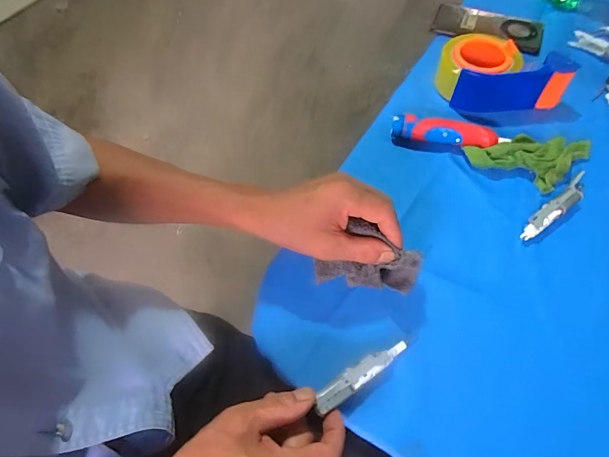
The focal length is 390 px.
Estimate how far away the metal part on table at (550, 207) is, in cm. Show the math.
Opposite edges: (520, 239), (581, 184)
Physical size ≈ 9.4 cm
Size in pixels = √((581 − 520)² + (239 − 184)²) = 82 px
Depth = focal length × physical size / size in pixels = 390 × 9.4 / 82 = 44.7 cm
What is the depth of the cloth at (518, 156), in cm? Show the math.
Opposite edges: (461, 149), (589, 157)
Physical size ≈ 15.6 cm
Size in pixels = √((589 − 461)² + (157 − 149)²) = 128 px
Depth = focal length × physical size / size in pixels = 390 × 15.6 / 128 = 47.5 cm
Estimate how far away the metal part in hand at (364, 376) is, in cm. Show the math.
Opposite edges: (314, 411), (403, 340)
Physical size ≈ 10.4 cm
Size in pixels = √((403 − 314)² + (411 − 340)²) = 114 px
Depth = focal length × physical size / size in pixels = 390 × 10.4 / 114 = 35.6 cm
